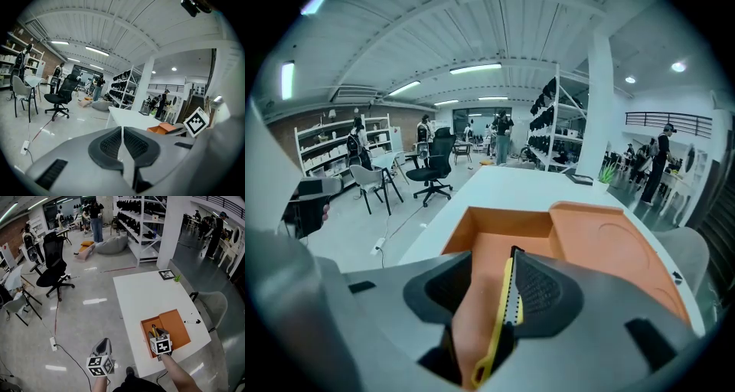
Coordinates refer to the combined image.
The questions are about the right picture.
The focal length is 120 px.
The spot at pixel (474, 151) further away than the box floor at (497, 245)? Yes
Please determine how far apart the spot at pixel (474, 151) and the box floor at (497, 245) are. ~20ft
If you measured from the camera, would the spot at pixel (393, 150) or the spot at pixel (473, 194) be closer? The spot at pixel (473, 194)
